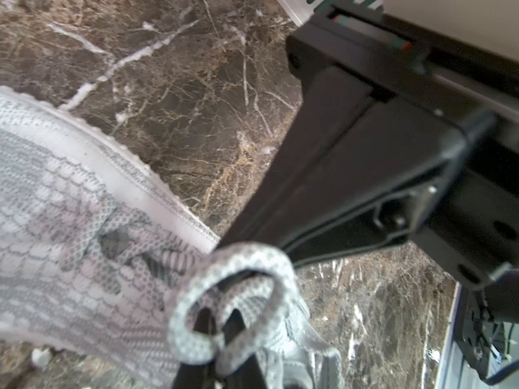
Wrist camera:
[INFO] fingertip centering move for the shoe at (7, 220): 0.091 m left / 0.017 m up
[INFO] fingertip plane to the shoe at (7, 220): 0.032 m
